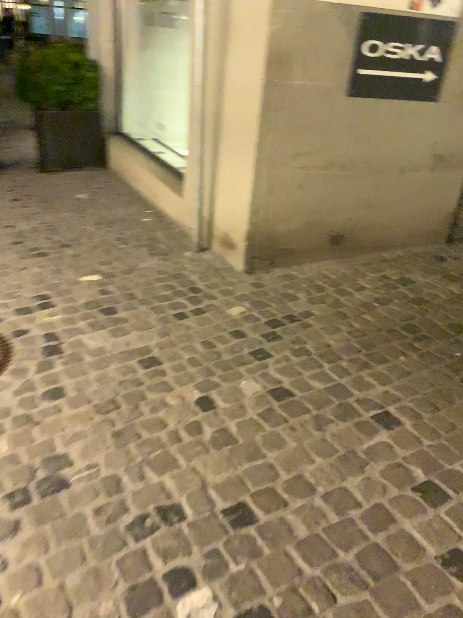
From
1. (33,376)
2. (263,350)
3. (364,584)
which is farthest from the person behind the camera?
(263,350)

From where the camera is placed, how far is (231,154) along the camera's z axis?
300 centimetres

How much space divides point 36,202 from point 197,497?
11.8 feet

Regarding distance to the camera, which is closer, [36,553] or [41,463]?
[36,553]

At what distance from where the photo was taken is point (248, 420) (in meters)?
1.85

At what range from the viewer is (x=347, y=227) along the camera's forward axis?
3.17 m

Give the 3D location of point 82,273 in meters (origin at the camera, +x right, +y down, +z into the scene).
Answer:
(-0.90, -0.18, 3.07)

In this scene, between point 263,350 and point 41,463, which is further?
point 263,350

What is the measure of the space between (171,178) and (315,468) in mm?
3306

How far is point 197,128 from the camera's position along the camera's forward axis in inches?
130

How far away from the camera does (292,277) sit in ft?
9.88

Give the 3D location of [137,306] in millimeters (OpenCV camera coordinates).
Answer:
(-488, 23, 2668)

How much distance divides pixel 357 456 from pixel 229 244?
5.82 ft

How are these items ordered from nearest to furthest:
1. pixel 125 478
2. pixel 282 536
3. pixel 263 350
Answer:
pixel 282 536 < pixel 125 478 < pixel 263 350

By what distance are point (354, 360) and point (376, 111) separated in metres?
1.48

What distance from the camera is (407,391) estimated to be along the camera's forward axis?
204 cm

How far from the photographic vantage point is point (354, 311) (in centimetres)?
262

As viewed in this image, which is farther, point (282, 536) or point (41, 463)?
point (41, 463)

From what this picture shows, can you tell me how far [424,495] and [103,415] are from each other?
1112mm

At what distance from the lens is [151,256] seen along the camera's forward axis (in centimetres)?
334

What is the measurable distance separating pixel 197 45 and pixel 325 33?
92cm

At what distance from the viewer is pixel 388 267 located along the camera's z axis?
3115 mm

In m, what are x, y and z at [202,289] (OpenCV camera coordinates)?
(-0.16, -0.07, 2.86)
